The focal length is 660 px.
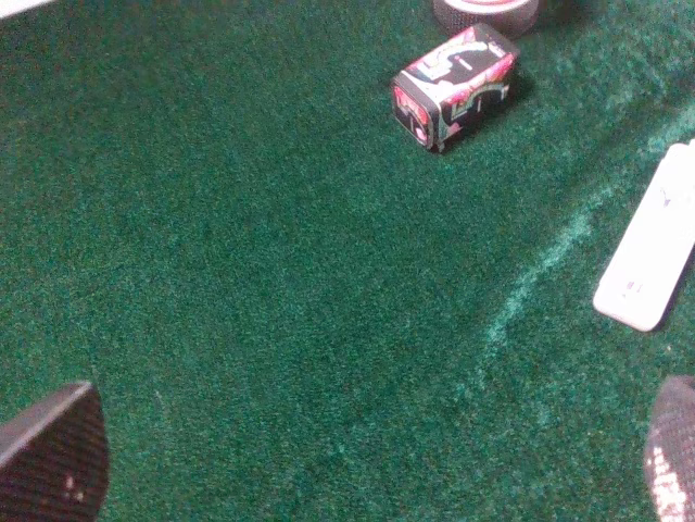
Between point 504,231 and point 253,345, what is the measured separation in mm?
172

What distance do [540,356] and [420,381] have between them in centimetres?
7.0

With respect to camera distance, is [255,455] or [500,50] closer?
[255,455]

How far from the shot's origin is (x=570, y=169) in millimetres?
436

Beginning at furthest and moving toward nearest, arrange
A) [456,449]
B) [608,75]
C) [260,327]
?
[608,75] → [260,327] → [456,449]

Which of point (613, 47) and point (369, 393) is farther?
point (613, 47)

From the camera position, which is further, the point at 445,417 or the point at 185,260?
the point at 185,260

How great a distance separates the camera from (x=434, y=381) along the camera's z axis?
37.9 centimetres

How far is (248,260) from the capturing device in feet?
1.403

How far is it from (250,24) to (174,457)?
336 mm

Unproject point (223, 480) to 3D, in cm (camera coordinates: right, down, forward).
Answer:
(-6.8, 12.2, 36.5)

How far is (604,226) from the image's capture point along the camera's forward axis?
0.415 metres

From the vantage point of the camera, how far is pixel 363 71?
1.621 ft

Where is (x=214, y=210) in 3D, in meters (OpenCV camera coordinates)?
(-0.090, -0.032, 0.449)

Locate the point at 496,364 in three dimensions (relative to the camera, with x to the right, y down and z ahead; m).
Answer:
(0.086, 0.062, 0.380)

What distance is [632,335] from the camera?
0.380m

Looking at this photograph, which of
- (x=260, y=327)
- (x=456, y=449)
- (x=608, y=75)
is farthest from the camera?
(x=608, y=75)

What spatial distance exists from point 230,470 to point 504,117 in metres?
0.291

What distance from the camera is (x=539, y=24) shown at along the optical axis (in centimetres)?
49.9

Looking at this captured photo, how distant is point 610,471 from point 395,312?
14.3 centimetres

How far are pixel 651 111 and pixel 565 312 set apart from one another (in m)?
0.164

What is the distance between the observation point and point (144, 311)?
1.370 ft

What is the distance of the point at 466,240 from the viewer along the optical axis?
16.50 inches
